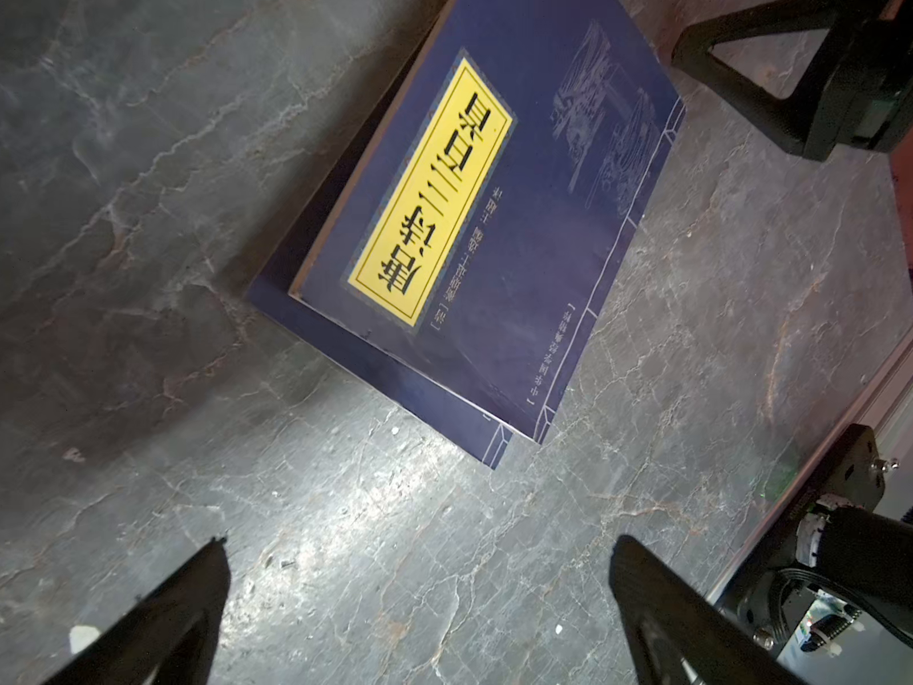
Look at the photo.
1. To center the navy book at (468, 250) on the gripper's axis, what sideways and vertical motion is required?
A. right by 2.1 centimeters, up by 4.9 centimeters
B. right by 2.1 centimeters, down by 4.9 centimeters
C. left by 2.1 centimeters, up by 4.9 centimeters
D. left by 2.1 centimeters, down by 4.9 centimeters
A
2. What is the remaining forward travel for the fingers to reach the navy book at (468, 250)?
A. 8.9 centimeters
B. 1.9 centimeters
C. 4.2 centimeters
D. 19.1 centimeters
A
